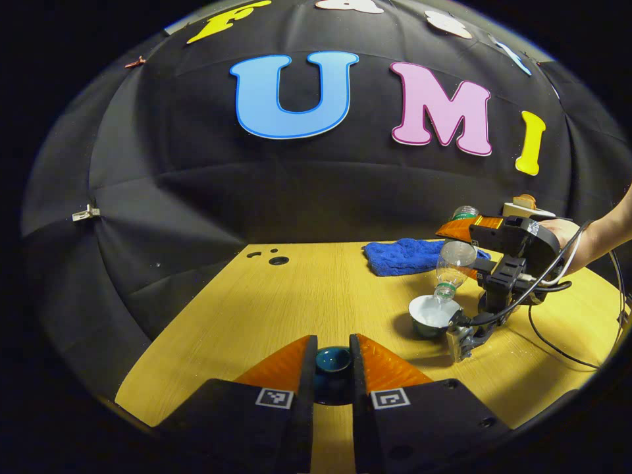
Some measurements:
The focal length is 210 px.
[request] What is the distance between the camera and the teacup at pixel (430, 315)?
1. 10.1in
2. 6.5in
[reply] 1.
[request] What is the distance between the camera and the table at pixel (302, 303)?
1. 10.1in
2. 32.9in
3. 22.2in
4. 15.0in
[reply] 4.
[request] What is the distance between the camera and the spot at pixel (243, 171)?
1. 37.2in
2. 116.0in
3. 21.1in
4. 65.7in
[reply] 3.
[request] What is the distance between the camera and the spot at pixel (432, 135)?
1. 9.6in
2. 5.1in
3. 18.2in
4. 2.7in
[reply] 3.
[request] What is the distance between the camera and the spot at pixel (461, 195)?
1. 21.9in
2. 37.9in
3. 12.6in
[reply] 1.
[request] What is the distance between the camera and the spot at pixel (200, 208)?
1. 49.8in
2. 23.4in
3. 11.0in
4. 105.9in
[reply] 2.
